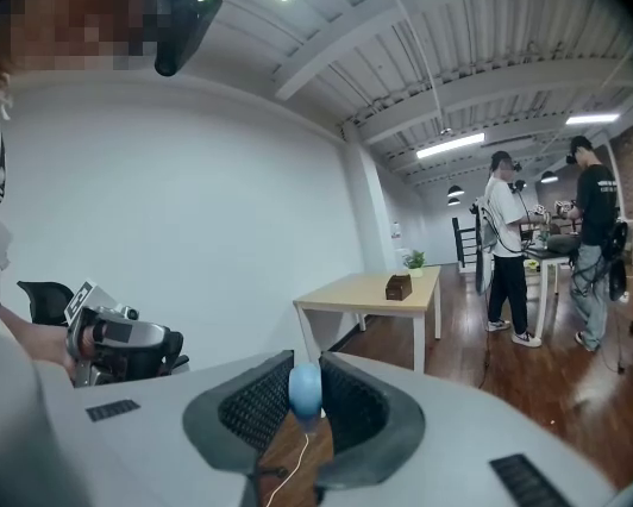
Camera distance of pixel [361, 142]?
248.3 centimetres
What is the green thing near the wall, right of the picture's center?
A small potted plant
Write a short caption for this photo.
Wrist-camera view of a workspace with people standing
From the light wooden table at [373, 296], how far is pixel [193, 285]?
110.0 centimetres
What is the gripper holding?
It is holding a smooth, rounded light-blue object between its two jaws.
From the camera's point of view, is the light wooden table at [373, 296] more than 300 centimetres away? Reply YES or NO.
NO
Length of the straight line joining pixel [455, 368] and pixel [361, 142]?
299.1 centimetres
